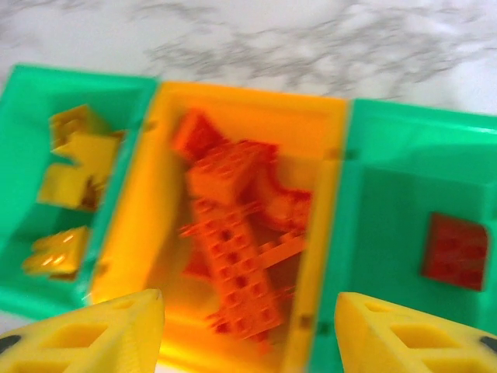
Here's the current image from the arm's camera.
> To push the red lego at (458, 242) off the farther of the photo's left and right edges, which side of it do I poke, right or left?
Right
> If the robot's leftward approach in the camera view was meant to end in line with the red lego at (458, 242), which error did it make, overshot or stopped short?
Overshot
